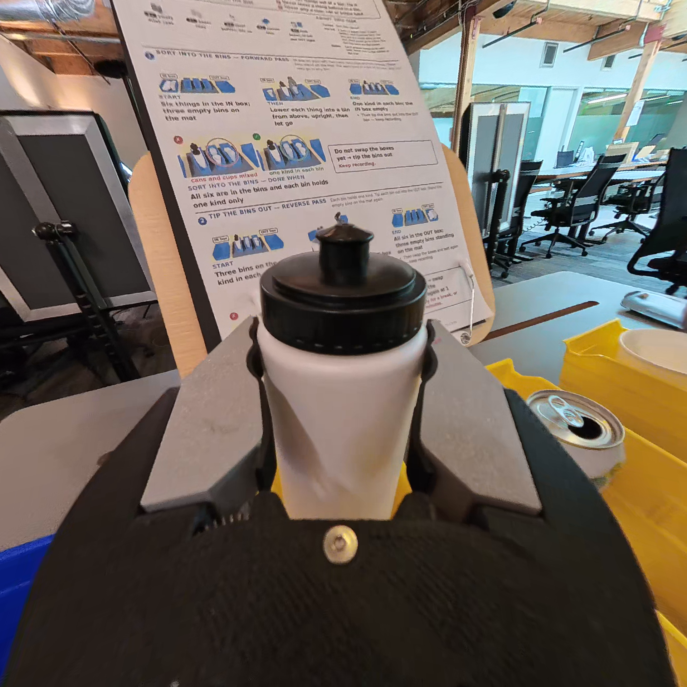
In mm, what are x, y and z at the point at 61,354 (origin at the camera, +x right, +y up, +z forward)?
(-1864, -70, 1907)

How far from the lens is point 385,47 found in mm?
326

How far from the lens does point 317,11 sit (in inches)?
12.15

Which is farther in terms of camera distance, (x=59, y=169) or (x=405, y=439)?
(x=59, y=169)

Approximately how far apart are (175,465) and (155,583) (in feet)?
0.083

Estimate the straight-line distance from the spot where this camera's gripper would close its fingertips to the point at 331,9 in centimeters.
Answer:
38.7

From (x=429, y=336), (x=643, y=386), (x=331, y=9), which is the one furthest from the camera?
(x=331, y=9)

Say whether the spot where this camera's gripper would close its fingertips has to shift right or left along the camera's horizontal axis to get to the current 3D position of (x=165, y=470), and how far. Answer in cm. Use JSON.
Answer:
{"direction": "left", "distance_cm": 4.0}

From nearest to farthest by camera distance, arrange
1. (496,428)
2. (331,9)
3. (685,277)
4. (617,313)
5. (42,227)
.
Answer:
(496,428), (331,9), (42,227), (617,313), (685,277)

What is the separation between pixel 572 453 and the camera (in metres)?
0.179

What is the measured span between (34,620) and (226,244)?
241mm

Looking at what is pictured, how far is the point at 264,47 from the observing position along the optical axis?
278 millimetres

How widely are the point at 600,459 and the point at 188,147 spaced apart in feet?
1.221

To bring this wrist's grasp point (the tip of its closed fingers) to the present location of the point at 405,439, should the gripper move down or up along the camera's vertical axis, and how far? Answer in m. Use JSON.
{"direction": "down", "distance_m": 0.060}

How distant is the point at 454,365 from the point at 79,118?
654 millimetres

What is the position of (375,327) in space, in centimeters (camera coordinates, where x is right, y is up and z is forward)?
(1.0, 0.5, 9.2)

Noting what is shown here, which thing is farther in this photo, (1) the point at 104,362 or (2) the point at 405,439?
(1) the point at 104,362

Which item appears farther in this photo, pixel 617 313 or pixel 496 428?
pixel 617 313

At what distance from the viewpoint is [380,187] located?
0.295 m

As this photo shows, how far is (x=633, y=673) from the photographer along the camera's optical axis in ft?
0.132

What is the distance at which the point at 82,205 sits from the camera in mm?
485

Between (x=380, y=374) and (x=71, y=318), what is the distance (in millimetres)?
2070

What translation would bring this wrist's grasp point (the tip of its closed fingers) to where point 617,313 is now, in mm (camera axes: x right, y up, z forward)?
(544, 45, 418)

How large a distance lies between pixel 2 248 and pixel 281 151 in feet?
1.790

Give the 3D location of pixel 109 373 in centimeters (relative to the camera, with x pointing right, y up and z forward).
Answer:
(-147.4, -18.6, 181.6)

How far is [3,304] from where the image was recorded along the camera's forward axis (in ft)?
4.582

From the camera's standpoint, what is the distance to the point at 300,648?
0.039 metres
